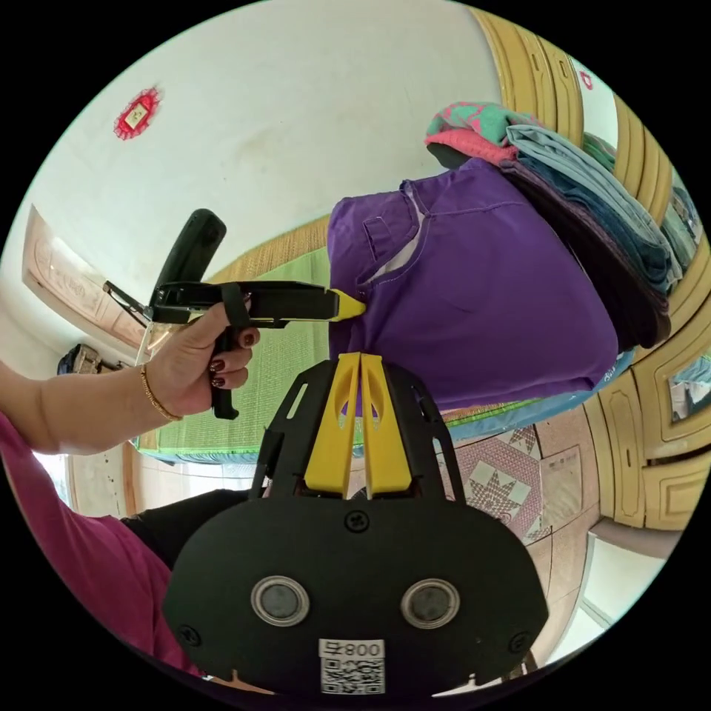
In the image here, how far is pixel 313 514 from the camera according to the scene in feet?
0.148

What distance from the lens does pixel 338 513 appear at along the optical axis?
4.6cm

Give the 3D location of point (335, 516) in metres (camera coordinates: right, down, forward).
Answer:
(-0.006, 0.040, 0.045)

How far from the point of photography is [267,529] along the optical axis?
0.040 meters

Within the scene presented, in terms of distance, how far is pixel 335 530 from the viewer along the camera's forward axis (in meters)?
0.042

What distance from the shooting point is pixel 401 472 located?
6.3cm

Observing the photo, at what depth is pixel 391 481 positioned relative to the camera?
0.061 metres

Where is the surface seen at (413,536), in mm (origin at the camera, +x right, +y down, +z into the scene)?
(13, 44, 40)

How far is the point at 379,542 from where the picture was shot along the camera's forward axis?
39mm

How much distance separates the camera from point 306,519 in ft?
0.144

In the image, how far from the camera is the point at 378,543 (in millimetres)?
39
